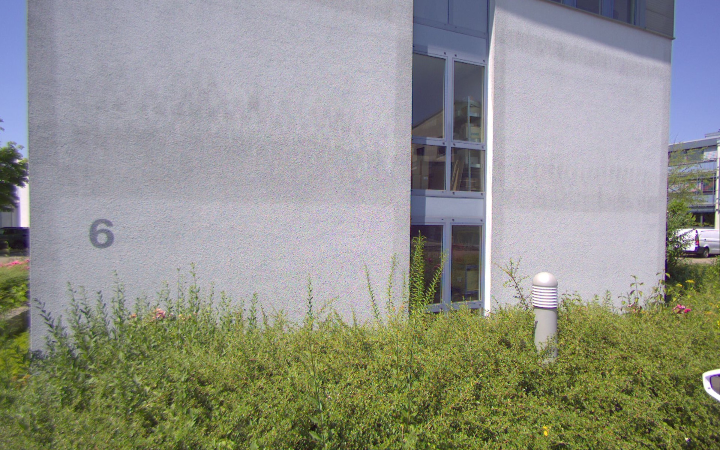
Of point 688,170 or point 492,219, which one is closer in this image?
point 492,219

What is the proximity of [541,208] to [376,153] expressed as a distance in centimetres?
412

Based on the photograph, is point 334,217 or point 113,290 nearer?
point 113,290

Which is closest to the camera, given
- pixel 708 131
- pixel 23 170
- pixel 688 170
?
pixel 23 170

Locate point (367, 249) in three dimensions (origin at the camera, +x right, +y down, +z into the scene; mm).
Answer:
(84, 374, 6660)

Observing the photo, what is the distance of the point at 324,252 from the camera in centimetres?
639

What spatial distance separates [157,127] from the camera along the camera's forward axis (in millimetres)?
5386

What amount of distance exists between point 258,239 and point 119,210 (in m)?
1.96

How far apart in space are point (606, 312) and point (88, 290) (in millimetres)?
10690

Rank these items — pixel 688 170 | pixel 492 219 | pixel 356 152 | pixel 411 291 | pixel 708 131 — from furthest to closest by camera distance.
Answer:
pixel 708 131 > pixel 688 170 > pixel 411 291 > pixel 492 219 > pixel 356 152

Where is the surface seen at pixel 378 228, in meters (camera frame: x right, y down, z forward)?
(0.29, 0.02, 6.78)

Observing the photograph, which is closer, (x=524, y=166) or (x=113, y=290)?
(x=113, y=290)

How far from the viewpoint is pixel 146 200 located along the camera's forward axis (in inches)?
212

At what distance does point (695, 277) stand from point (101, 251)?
1686 centimetres

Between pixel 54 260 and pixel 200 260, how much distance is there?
1.82 metres

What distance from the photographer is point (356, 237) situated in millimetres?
6608

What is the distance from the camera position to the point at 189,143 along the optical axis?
5.57 meters

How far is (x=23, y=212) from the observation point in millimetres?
4870

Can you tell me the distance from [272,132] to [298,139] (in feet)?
1.42

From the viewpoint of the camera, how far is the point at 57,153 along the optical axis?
497cm

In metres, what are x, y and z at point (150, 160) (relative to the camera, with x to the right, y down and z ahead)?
(-3.08, -0.94, 5.36)

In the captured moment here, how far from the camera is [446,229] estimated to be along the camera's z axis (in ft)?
30.2

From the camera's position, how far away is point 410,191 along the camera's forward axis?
713 centimetres
